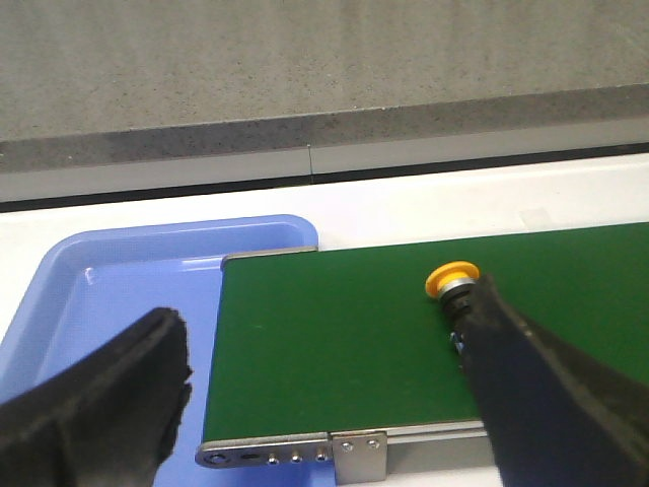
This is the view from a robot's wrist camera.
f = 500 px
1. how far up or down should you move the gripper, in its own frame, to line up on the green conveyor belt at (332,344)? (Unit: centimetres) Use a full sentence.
The up/down offset of the green conveyor belt at (332,344) from the tool axis, in the gripper's own frame, is 12.3 cm down.
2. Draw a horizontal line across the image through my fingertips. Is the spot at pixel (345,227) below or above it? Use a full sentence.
In the image, the spot at pixel (345,227) is above the fingertips.
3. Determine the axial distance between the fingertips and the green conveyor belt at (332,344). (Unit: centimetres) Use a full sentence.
The green conveyor belt lies ahead of the gripper tips, along the gripper axis, by 19.1 cm.
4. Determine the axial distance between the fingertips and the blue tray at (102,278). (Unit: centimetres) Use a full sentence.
The blue tray lies ahead of the gripper tips, along the gripper axis, by 33.9 cm.
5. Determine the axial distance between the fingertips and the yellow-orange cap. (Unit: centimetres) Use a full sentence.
The yellow-orange cap lies ahead of the gripper tips, along the gripper axis, by 21.4 cm.
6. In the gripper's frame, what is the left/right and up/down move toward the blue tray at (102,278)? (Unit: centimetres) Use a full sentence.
To line the gripper up with the blue tray at (102,278) in its own frame, it should move 20.8 cm to the left and 14.7 cm down.
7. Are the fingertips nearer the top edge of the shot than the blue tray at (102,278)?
No.
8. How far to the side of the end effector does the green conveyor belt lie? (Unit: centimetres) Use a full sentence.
The left-right offset of the green conveyor belt with respect to the end effector is 0.8 cm to the right.
